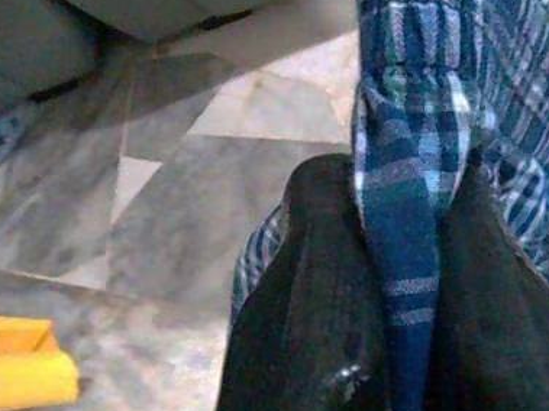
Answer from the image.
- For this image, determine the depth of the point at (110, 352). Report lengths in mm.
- 955 mm
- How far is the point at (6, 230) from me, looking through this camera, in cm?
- 111.4 cm
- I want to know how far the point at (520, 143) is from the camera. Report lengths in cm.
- 13.8 cm
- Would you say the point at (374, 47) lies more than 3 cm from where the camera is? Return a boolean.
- true
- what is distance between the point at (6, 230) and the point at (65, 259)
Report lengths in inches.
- 6.1 in
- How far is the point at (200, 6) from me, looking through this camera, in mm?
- 986 mm
